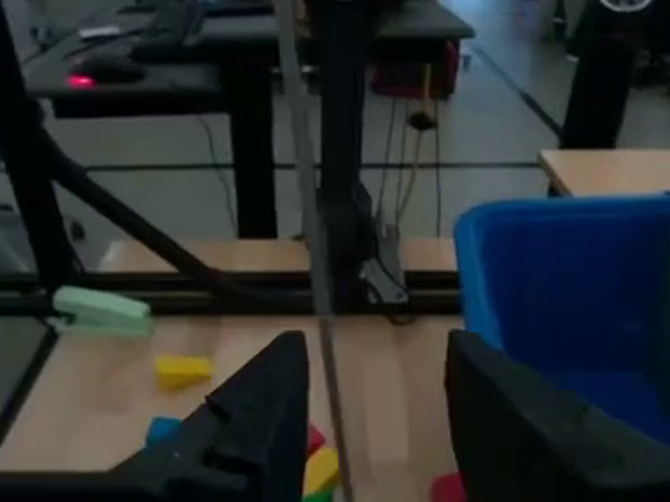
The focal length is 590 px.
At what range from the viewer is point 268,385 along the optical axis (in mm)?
78

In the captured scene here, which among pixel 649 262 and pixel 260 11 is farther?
pixel 260 11

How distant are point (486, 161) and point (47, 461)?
268.5cm

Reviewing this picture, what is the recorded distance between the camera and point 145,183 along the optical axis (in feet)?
8.723

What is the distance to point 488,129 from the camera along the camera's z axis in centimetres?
330.8

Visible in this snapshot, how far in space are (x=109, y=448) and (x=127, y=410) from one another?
5.1cm

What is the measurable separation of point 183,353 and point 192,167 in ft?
7.367

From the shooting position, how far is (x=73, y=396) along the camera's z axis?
635 mm

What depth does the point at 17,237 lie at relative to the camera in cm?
207.0

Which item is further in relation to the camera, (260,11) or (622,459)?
(260,11)

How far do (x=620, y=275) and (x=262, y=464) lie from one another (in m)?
0.566

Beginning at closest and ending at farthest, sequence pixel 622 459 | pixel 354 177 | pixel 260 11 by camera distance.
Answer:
1. pixel 622 459
2. pixel 354 177
3. pixel 260 11

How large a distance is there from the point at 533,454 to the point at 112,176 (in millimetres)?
2892

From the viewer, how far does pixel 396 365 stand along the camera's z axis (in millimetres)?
687

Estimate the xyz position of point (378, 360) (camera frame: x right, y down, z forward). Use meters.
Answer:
(0.050, 0.129, 0.692)

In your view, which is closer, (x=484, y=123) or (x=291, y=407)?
(x=291, y=407)

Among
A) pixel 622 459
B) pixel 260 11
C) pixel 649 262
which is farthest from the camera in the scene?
pixel 260 11

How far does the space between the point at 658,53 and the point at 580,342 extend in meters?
3.873

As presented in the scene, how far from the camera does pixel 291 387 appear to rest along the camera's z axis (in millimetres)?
81

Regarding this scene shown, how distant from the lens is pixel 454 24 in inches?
39.05

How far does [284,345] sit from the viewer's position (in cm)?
9.5

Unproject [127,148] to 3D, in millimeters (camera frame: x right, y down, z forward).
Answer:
(-1082, -528, 2995)

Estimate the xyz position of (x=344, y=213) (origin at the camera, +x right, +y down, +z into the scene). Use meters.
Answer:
(0.009, -0.042, 0.671)
